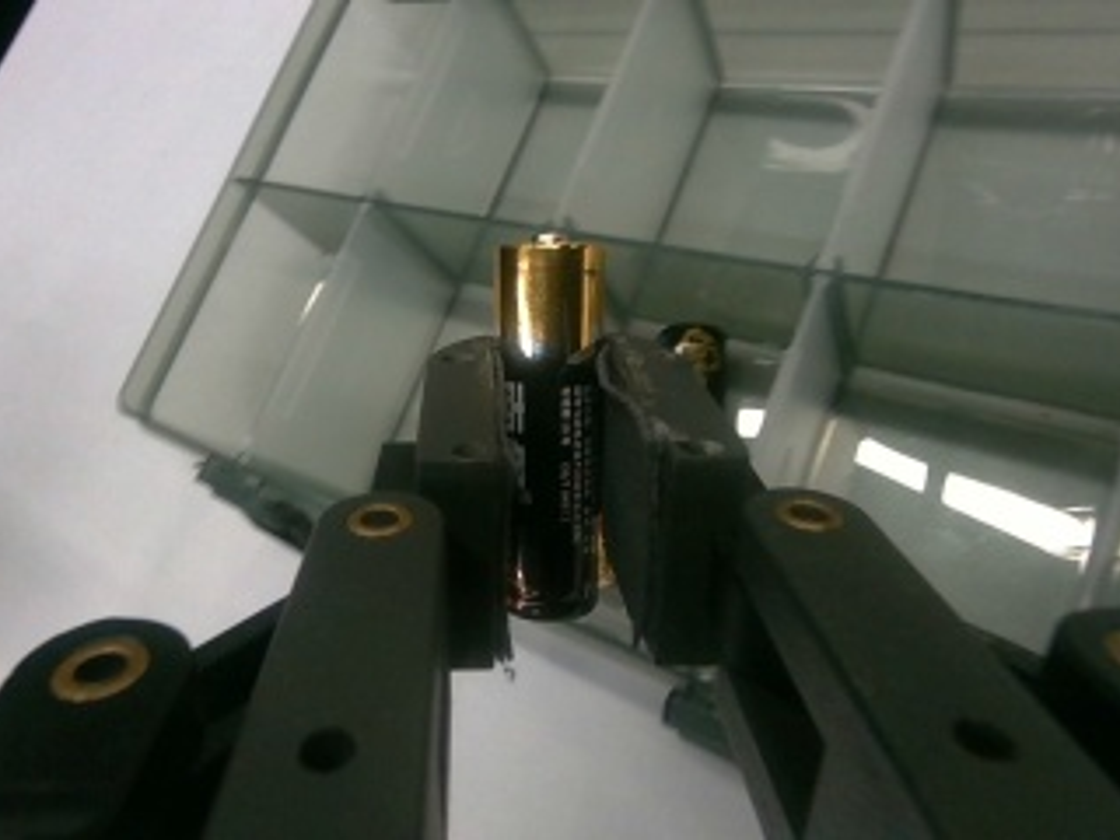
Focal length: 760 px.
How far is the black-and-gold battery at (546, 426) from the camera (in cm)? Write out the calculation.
Physical size ≈ 4.5 cm
Edge pixels: (543, 618), (550, 236)
Size in pixels = √((550 − 543)² + (618 − 236)²) = 382 px
Distance from the camera = focal length × physical size ÷ size in pixels = 760 × 4.5 ÷ 382 = 9.0 cm
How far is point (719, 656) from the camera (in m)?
0.079
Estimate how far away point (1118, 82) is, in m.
0.142
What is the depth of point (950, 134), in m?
0.153
